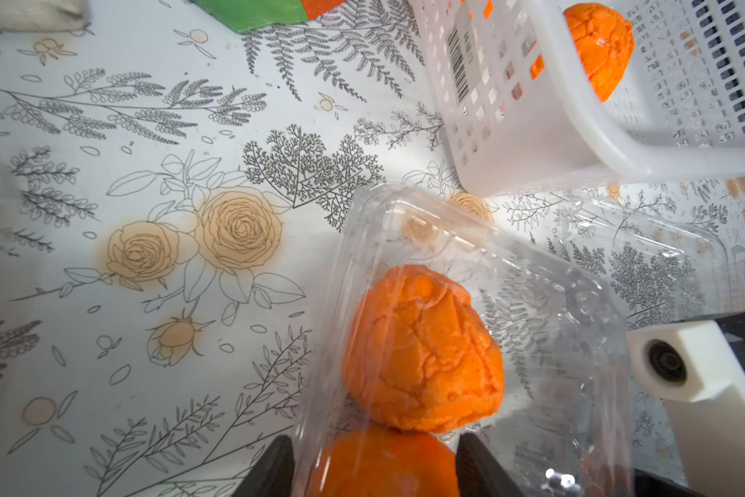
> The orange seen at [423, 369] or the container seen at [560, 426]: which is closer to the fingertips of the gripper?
The orange.
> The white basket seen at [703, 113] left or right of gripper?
Right.
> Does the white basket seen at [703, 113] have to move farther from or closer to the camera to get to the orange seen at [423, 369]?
Closer.
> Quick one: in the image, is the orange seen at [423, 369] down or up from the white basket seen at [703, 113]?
Down.
